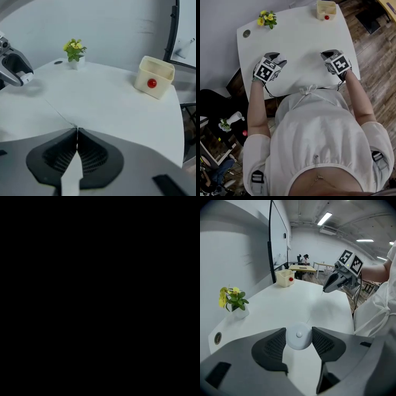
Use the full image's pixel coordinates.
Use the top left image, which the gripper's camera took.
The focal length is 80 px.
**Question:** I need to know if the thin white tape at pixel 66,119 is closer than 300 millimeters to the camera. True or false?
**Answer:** true

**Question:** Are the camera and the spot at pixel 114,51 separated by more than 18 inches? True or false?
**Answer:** true

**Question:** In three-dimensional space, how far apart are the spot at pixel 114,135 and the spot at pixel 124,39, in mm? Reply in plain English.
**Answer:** A string stretched from the spot at pixel 114,135 to the spot at pixel 124,39 would measure 715 millimeters.

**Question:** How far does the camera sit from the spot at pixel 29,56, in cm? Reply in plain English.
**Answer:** The spot at pixel 29,56 is at a depth of 59.5 centimeters.

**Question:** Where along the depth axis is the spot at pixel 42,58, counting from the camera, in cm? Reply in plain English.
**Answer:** The spot at pixel 42,58 appears at a camera distance of 63.9 centimeters.

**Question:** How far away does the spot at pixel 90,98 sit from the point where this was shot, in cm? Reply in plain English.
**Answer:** The spot at pixel 90,98 has a depth from the camera of 26.4 centimeters.

